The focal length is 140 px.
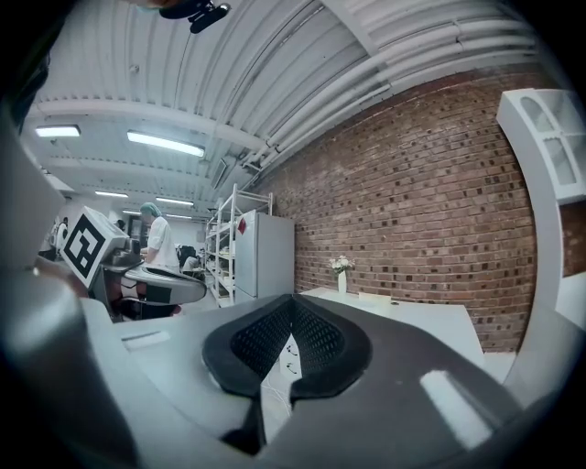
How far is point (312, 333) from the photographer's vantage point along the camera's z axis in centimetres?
7.2

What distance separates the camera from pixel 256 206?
2.26 metres

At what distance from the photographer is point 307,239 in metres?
1.57

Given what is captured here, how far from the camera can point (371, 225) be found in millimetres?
1038

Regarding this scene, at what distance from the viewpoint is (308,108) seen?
1.13 meters

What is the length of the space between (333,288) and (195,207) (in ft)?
16.12

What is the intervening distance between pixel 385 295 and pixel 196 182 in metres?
4.40

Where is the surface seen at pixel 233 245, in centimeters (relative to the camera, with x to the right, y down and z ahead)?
(-74.1, 17.7, 163.8)

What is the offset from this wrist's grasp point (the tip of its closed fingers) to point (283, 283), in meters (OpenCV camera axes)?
(-0.094, 0.522, 1.344)

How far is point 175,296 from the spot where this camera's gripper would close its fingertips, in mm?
140

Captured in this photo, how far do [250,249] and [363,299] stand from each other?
3.487 feet

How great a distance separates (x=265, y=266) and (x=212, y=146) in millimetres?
2314

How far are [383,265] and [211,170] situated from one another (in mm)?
3601

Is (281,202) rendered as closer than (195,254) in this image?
Yes

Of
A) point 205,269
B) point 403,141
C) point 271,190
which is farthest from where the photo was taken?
point 205,269

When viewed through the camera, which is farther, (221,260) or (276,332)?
(221,260)

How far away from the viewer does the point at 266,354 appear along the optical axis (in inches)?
2.63

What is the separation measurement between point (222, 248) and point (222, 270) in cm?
57.2

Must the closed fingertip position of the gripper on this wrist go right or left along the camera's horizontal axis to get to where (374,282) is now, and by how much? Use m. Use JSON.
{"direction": "right", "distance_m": 0.653}

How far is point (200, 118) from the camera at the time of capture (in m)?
1.33

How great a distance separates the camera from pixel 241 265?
143.3cm

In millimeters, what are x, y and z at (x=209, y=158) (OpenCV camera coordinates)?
(-1681, -1470, 2357)

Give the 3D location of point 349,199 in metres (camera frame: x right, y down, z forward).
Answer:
(0.523, -0.292, 1.207)

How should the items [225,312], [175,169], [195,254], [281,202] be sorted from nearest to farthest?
[225,312]
[281,202]
[175,169]
[195,254]

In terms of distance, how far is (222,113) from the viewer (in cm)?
137.2

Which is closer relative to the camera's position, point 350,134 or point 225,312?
point 225,312

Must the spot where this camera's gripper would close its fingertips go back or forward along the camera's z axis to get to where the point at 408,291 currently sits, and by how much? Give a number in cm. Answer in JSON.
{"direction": "forward", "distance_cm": 65.5}
